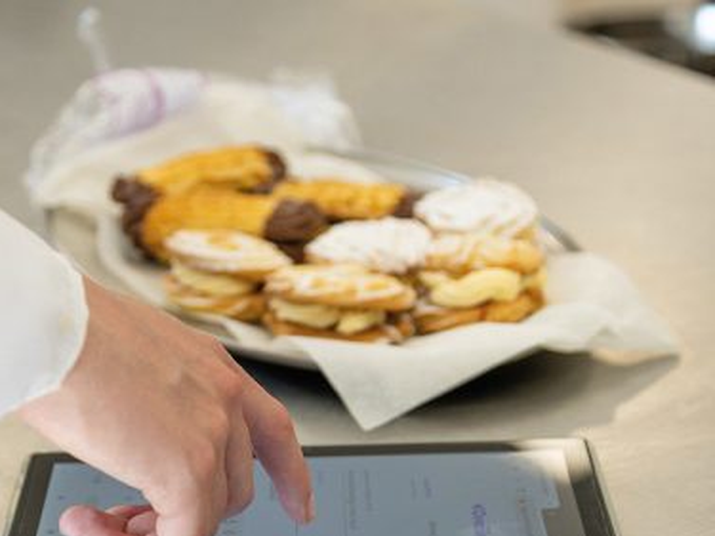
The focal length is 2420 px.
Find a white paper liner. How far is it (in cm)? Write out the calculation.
Location: (359, 365)
Edge pixels: (61, 164), (668, 353)
Size in the image = sqrt((668 - 61)^2 + (353 - 164)^2) = 636 px
Actual size ≈ 31.3 cm
Depth = focal length * actual size / size in the image = 2420 * 31.3 / 636 = 119.1 cm
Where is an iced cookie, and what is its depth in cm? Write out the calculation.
Location: (338, 304)
Edge pixels: (265, 294), (407, 309)
Size in the image = sqrt((407 - 265)^2 + (309 - 294)^2) = 143 px
Actual size ≈ 6.9 cm
Depth = focal length * actual size / size in the image = 2420 * 6.9 / 143 = 116.8 cm
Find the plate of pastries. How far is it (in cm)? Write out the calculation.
Location: (332, 245)
Edge pixels: (115, 226), (569, 245)
Size in the image = sqrt((569 - 115)^2 + (245 - 226)^2) = 454 px
Actual size ≈ 23.0 cm
Depth = focal length * actual size / size in the image = 2420 * 23.0 / 454 = 122.6 cm
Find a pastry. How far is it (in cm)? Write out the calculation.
Location: (224, 218)
Edge pixels: (122, 220), (323, 216)
Size in the image = sqrt((323 - 122)^2 + (220 - 216)^2) = 201 px
Actual size ≈ 10.5 cm
Depth = focal length * actual size / size in the image = 2420 * 10.5 / 201 = 126.4 cm
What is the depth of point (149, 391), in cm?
91.9
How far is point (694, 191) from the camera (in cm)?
138.2
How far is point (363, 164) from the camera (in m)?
1.402
